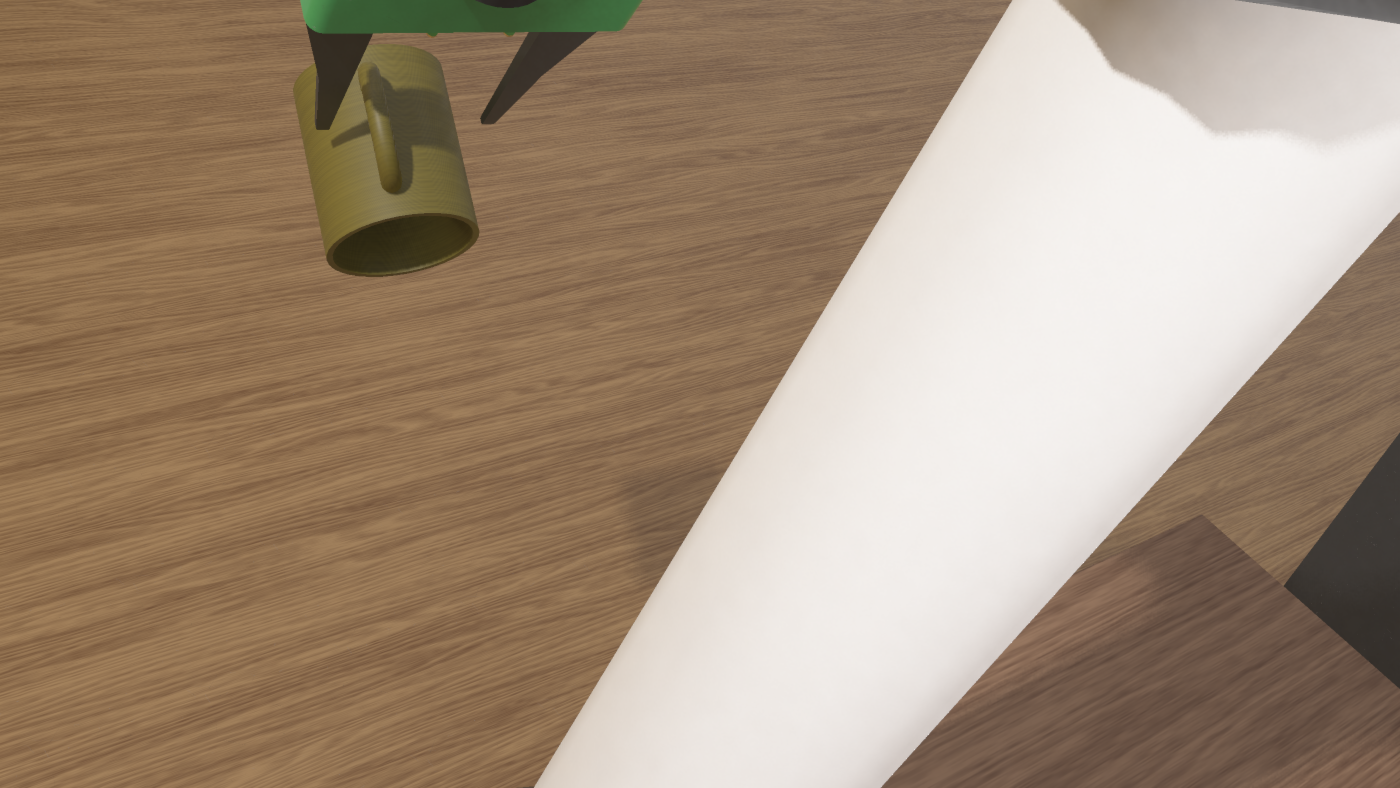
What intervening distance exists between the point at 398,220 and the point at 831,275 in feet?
6.500

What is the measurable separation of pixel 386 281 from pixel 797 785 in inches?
80.13

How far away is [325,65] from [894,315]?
0.443 metres

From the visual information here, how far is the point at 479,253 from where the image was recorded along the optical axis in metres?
2.508

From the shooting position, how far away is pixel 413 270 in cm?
84.2

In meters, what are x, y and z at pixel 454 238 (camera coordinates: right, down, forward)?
(-0.123, -0.078, 0.837)

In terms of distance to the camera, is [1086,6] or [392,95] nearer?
[1086,6]

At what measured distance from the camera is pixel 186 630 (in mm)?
1788

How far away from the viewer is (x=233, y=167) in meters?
2.474

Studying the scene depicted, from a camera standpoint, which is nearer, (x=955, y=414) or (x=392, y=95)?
(x=955, y=414)

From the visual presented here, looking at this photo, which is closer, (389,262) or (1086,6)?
(1086,6)

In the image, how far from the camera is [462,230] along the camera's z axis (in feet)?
2.729

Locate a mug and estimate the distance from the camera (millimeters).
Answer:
(388, 167), 754 millimeters

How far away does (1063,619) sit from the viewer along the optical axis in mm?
979

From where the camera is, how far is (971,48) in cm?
375.4

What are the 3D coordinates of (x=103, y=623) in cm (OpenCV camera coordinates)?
(-63.1, 24.3, 176.0)

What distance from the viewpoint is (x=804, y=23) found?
3560 mm

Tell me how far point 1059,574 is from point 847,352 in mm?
69
